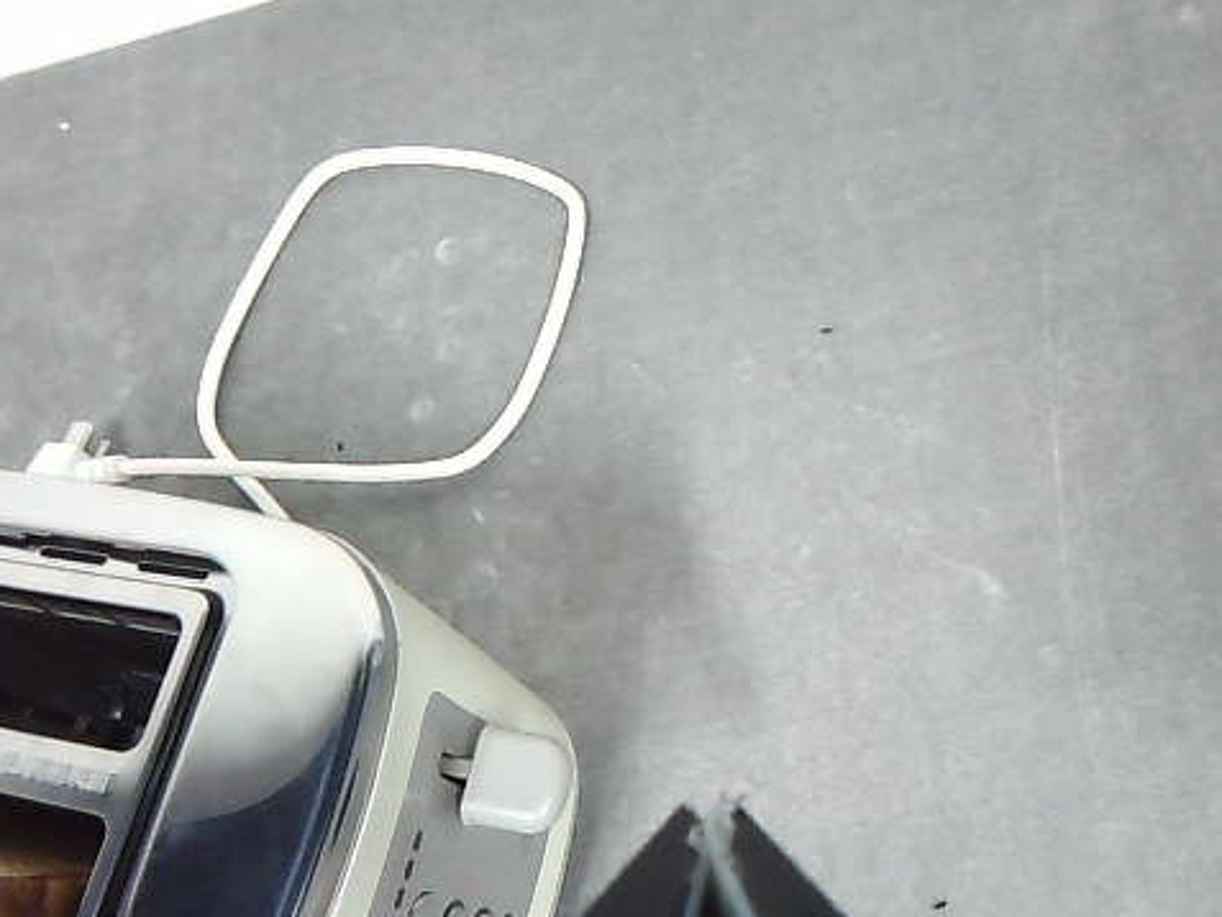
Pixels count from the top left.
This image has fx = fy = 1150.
Prompt: Compared with the spot now at the image centre, does the toaster slip out of the picture earlier or later when the camera turns right?
Response: earlier

Prompt: If this photo were printed on clear film and viewed from the front, would the toaster be on the right or left of the button at (516, 779)?
Response: left

